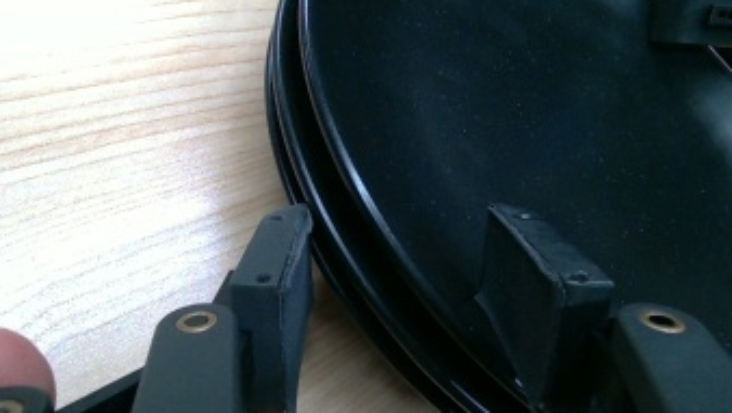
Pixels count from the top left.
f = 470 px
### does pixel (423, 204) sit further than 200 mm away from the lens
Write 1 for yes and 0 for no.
0

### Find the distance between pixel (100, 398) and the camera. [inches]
around 2.4 in

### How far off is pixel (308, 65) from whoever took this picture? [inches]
around 4.0 in

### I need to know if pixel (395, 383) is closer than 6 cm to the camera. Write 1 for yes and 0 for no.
0

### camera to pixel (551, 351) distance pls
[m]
around 0.072 m

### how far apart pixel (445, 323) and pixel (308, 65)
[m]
around 0.061 m

